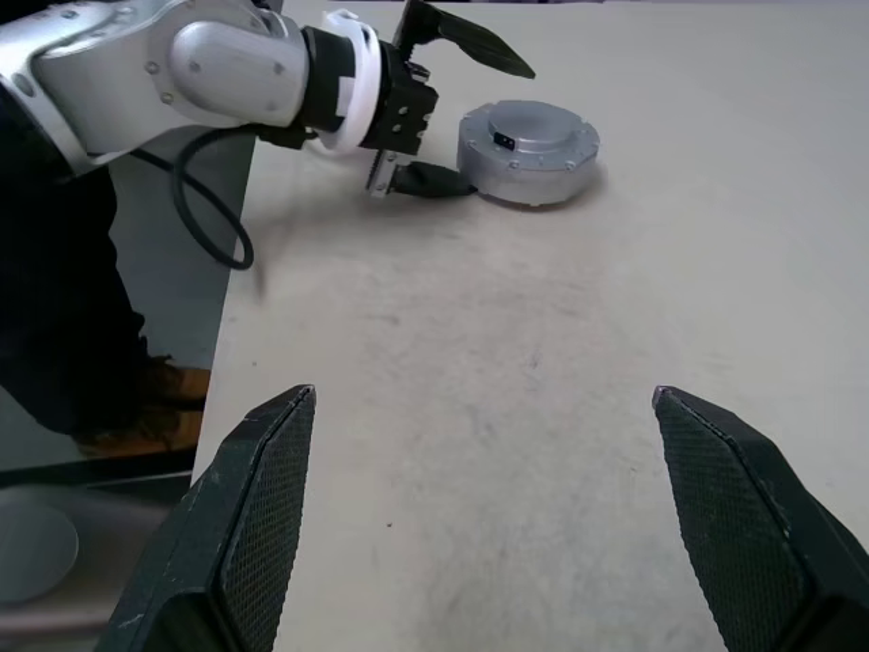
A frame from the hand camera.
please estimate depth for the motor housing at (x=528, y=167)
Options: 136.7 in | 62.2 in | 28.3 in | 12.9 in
12.9 in

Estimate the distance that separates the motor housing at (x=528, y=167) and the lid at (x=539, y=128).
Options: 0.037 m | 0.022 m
0.037 m

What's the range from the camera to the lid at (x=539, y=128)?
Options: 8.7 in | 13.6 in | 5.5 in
13.6 in

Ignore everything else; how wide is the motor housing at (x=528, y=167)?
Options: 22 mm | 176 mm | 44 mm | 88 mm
88 mm

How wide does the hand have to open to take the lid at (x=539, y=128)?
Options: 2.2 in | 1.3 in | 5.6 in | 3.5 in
3.5 in

